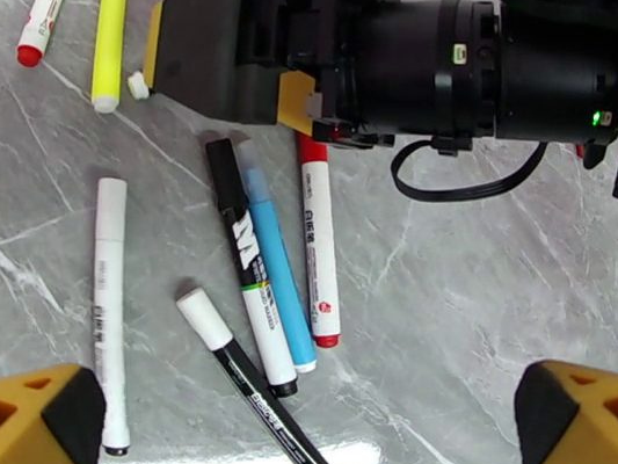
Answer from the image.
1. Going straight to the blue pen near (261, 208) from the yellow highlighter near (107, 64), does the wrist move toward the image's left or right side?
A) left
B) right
B
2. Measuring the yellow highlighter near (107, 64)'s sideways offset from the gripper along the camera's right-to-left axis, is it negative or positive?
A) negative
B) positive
B
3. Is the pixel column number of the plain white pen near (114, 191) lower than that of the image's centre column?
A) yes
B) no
A
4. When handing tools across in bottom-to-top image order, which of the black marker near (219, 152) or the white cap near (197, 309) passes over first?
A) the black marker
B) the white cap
B
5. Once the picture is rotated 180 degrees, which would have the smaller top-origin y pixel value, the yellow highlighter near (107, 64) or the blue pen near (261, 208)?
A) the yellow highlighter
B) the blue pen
B
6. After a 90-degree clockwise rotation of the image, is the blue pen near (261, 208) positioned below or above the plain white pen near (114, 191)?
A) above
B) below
B
